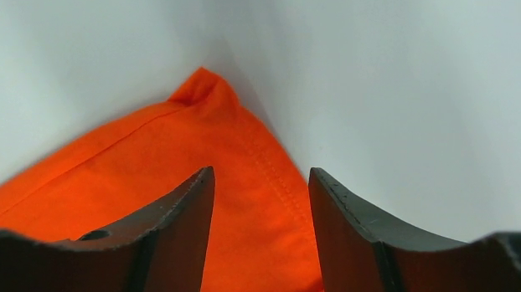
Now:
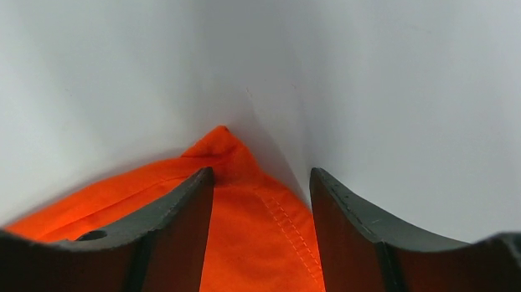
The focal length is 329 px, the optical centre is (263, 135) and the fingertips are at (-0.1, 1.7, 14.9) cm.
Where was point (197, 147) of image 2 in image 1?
[182, 90]
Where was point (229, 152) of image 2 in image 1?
[212, 92]
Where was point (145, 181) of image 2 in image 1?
[137, 123]
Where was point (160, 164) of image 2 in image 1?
[150, 109]
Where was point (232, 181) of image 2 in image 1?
[213, 118]
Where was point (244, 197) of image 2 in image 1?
[223, 133]
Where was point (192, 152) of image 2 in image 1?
[178, 95]
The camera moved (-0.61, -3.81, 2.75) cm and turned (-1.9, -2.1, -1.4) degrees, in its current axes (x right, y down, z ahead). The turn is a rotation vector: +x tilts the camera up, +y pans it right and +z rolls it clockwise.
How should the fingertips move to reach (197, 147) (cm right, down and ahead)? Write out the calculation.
Same point in image 1: (182, 90)
Lens distortion: small
Without the rotation = (182, 90) rotated by (1.9, 2.1, 1.4) degrees = (196, 77)
Disparity in y = 77 − 147 = -70 px
Pixels from centre = 77 − 135 = -58 px
Depth = (focal length × move down − pixels from centre × move ahead) ÷ disparity = (329 × (-3.81) − (-58) × 2.75) ÷ (-70) = (-1253.49 − (-159.5)) ÷ (-70) = -1093.99 ÷ (-70) = 15.6 cm
Right of the camera = (x − centre x) × depth ÷ focal length = (197 − 263) × 15.6 ÷ 329 = -3.1 cm
Down from the camera = (y − centre y) × depth ÷ focal length = (147 − 135) × 15.6 ÷ 329 = 0.6 cm
From the fingertips = (right, down, depth) − fingertips = (-3.1, 0.6, 15.6) − (-0.1, 1.7, 14.9) = (-3.0, -1.1, 0.7) cm
Is that point where the fingertips would close? maybe
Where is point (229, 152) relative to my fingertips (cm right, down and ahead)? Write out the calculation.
Same point in image 1: (212, 92)
Lens distortion: small
Without the rotation = (212, 92) rotated by (1.9, 2.1, 1.4) degrees = (225, 80)
Disparity in y = 80 − 152 = -72 px
Pixels from centre = 80 − 135 = -55 px
Depth = (focal length × move down − pixels from centre × move ahead) ÷ disparity = (329 × (-3.81) − (-55) × 2.75) ÷ (-72) = (-1253.49 − (-151.25)) ÷ (-72) = -1102.24 ÷ (-72) = 15.3 cm
Right of the camera = (x − centre x) × depth ÷ focal length = (229 − 263) × 15.3 ÷ 329 = -1.6 cm
Down from the camera = (y − centre y) × depth ÷ focal length = (152 − 135) × 15.3 ÷ 329 = 0.8 cm
From the fingertips = (right, down, depth) − fingertips = (-1.6, 0.8, 15.3) − (-0.1, 1.7, 14.9) = (-1.5, -0.9, 0.4) cm
Is that point where the fingertips would close? maybe
